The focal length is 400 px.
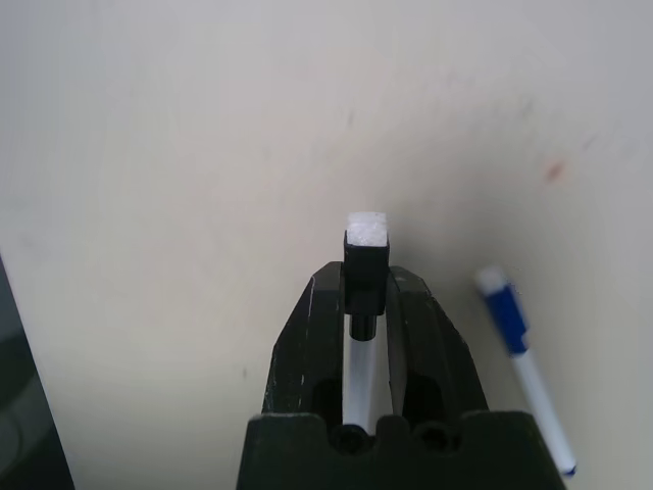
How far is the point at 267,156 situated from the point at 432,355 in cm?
11.6

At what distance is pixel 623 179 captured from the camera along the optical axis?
17.2 cm

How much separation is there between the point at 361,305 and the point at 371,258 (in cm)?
1.6

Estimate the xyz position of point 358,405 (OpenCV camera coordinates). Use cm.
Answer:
(1.4, 6.1, 15.0)

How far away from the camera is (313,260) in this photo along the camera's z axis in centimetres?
17.9

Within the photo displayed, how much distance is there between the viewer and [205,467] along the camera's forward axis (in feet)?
0.644

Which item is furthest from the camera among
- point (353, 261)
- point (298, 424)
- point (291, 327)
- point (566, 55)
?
point (566, 55)

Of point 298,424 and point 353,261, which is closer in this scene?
point 298,424

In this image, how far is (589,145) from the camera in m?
0.170

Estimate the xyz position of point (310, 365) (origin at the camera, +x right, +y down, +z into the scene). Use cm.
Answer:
(-0.2, 2.5, 8.2)

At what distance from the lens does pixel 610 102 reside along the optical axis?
0.167m

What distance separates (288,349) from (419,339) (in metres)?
0.029

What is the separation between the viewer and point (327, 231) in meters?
0.177

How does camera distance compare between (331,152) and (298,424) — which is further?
(331,152)

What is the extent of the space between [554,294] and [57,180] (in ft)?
0.741

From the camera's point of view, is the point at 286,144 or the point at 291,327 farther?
the point at 286,144

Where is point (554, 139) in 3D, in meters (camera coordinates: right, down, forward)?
(0.099, -0.044, 0.170)

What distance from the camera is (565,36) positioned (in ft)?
0.535

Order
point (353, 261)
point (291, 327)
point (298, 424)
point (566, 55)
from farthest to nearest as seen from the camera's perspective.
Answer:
point (566, 55) > point (353, 261) > point (291, 327) > point (298, 424)

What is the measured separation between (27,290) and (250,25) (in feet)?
0.503

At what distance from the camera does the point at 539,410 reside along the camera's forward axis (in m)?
0.189

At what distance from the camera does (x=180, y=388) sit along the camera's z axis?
0.189 meters

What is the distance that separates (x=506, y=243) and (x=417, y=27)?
99mm
